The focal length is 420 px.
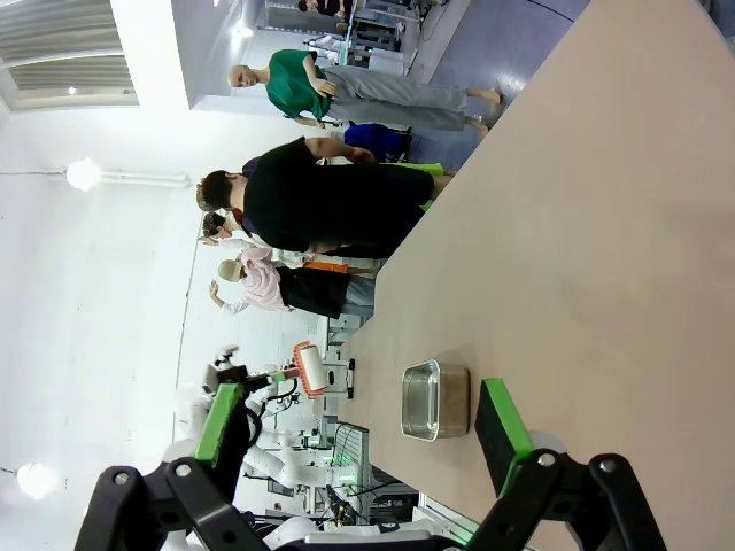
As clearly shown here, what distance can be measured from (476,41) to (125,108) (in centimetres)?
358.7

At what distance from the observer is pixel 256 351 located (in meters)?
4.735

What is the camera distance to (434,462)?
2.271ft

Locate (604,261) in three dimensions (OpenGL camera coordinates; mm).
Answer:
(231, 21, -364)

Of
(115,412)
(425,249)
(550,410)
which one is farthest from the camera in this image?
(115,412)

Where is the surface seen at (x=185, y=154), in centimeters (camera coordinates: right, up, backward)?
(-217.3, 152.8, -447.4)

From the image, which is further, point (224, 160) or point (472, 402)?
point (224, 160)

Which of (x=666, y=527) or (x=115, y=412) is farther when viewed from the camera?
(x=115, y=412)

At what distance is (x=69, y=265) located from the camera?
4.211 m

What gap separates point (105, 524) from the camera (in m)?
0.067

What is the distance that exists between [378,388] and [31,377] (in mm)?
4823

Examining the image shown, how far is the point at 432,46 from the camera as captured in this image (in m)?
3.514

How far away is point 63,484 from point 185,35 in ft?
16.378

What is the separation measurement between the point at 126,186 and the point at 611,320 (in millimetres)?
5710

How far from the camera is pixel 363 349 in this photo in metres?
2.433

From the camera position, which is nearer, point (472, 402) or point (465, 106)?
point (472, 402)

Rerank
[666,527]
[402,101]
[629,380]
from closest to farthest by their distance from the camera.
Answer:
[666,527] → [629,380] → [402,101]

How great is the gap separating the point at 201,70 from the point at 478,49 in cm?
285.7

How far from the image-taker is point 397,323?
3.425ft

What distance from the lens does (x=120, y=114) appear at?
3.766m

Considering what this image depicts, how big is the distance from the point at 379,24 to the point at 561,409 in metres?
4.708

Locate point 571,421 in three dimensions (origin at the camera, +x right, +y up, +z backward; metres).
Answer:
(0.208, -0.142, -0.377)

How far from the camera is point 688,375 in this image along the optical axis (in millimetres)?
246
